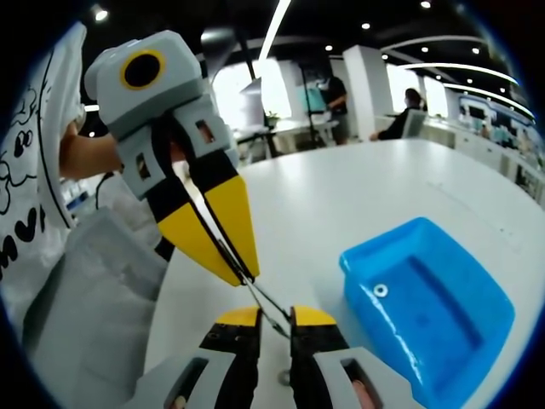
Of the point at x=365, y=268 and the point at x=392, y=208, the one nearer the lens is the point at x=365, y=268.
Measured in 3D, the distance from the point at x=281, y=66 to the point at x=224, y=213 is 404.6 cm.
In the real scene, the point at x=365, y=268 and the point at x=415, y=290 are separated by 6.8 cm, point to point.
Along the camera's viewing axis, the point at x=415, y=290 is 13.6 cm out.
As far as I can tell, the point at x=126, y=159 is 8.5 cm from the camera.
The point at x=224, y=213 is at a depth of 8.3 cm.
